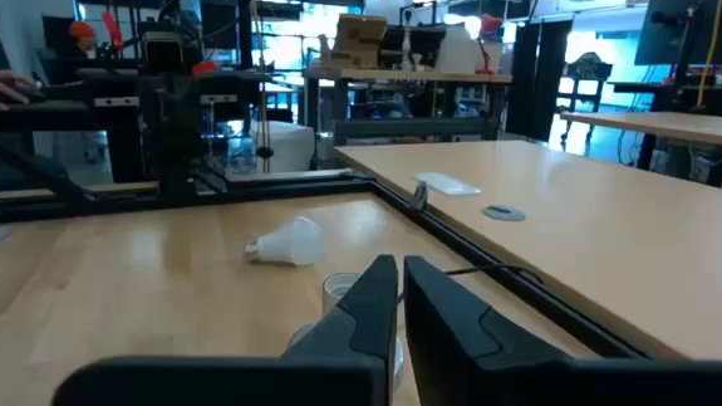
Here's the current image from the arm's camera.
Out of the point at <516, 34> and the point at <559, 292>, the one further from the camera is the point at <516, 34>.
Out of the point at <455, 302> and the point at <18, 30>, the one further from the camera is the point at <18, 30>.
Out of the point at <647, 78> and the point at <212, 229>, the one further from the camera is the point at <647, 78>.
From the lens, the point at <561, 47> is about 4.98 metres away.
